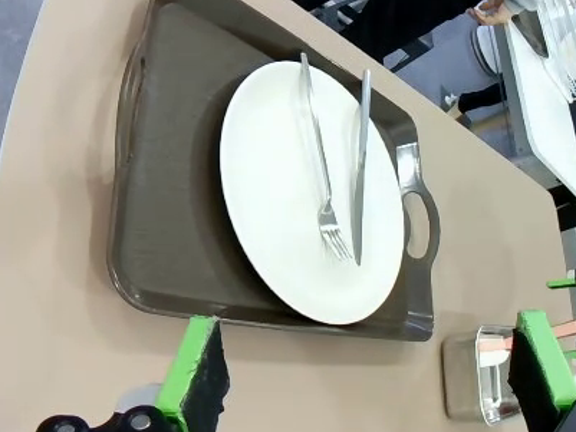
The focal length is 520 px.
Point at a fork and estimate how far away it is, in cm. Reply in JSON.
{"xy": [328, 218], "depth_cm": 49.6}
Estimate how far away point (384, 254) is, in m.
0.550
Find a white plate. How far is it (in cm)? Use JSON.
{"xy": [277, 191], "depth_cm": 45.4}
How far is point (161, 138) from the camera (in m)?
0.379
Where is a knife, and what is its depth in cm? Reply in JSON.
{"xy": [359, 168], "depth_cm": 55.1}
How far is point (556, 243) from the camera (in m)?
1.177
